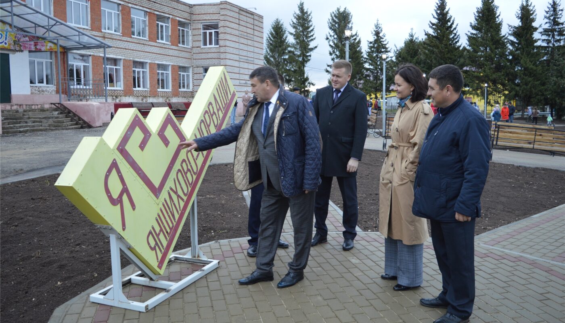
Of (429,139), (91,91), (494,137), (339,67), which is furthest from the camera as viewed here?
(91,91)

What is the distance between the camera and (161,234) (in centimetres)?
393

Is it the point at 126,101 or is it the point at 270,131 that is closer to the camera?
the point at 270,131

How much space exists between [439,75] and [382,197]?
1306 mm

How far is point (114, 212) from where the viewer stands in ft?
10.9

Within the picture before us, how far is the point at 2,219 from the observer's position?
6.10m

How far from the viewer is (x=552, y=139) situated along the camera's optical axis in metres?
15.5

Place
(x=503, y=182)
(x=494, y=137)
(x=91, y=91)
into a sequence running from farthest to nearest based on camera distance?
(x=91, y=91) > (x=494, y=137) > (x=503, y=182)

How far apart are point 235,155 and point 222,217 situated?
258 cm

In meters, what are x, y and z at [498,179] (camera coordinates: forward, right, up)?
(10.24, 4.88, -0.41)

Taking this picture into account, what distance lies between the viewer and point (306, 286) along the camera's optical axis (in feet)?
13.9

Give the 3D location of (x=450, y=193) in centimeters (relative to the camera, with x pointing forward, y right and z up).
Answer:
(335, 124, -24)

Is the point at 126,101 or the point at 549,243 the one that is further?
the point at 126,101

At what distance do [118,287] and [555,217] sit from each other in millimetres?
6475

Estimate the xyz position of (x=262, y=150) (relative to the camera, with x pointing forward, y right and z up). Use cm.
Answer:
(416, -19, 10)

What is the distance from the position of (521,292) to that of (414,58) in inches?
1748

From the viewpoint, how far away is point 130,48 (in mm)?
30422

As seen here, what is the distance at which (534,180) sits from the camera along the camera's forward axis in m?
10.3

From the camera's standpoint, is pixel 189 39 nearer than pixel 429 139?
No

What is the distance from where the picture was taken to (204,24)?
36.1m

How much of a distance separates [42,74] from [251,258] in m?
23.5

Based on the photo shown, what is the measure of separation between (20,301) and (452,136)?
387 cm

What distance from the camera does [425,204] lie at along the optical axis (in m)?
3.49
